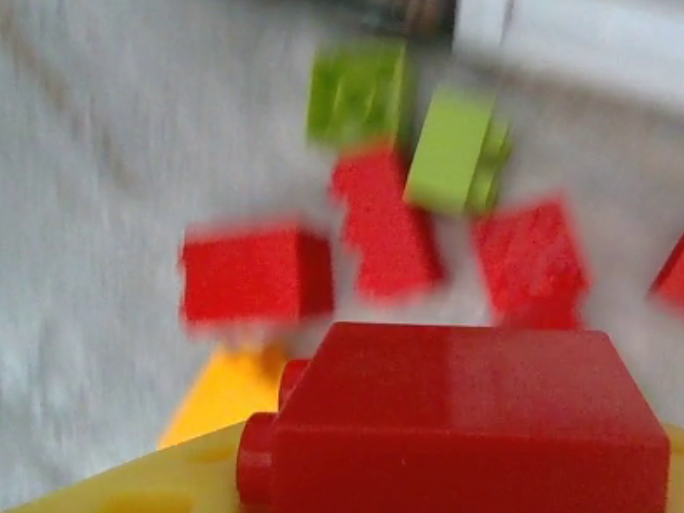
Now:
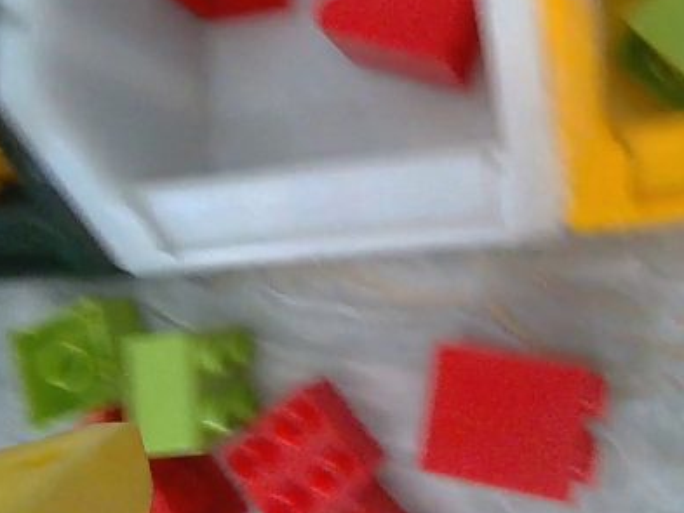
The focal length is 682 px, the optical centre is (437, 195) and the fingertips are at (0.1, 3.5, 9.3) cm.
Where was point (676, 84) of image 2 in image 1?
out of view
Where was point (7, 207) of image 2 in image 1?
out of view
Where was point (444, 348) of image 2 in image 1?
out of view
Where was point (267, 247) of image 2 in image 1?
[592, 61]
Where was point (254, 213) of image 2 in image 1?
[607, 29]
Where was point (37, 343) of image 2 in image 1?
[339, 69]
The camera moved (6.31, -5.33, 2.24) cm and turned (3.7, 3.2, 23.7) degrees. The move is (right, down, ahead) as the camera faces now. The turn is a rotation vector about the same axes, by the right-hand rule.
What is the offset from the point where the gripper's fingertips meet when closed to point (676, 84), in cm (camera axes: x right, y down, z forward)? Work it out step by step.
Match in image 1: out of view, so can't triangulate
Depth ≈ 17.5 cm
Right of the camera = (x − centre x) × depth ÷ focal length = (676 − 437) × 17.5 ÷ 682 = 6.1 cm
Down from the camera = (y − centre y) × depth ÷ focal length = (84 − 195) × 17.5 ÷ 682 = -2.8 cm
Offset = (right, down, depth) − fingertips = (6.1, -2.8, 17.5) − (0.1, 3.5, 9.3) = (6.0, -6.3, 8.2) cm
Between the fingers? no
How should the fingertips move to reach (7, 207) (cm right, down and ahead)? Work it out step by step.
Match in image 1: out of view, so can't triangulate
Depth ≈ 18.4 cm
Right of the camera = (x − centre x) × depth ÷ focal length = (7 − 437) × 18.4 ÷ 682 = -11.6 cm
Down from the camera = (y − centre y) × depth ÷ focal length = (207 − 195) × 18.4 ÷ 682 = 0.3 cm
Offset = (right, down, depth) − fingertips = (-11.6, 0.3, 18.4) − (0.1, 3.5, 9.3) = (-11.7, -3.2, 9.1) cm
Between the fingers? no
